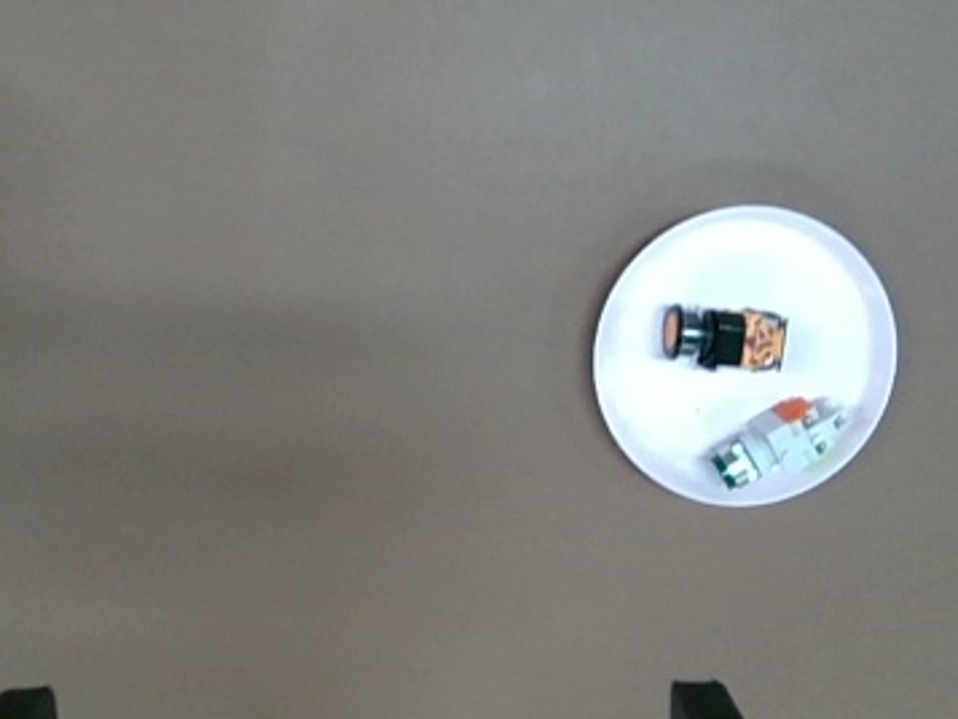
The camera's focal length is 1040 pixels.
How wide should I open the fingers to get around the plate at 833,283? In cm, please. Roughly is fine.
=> 18 centimeters.
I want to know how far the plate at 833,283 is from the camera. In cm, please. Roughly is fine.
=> 63 centimeters.
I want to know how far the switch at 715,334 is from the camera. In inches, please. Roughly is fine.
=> 24 inches.
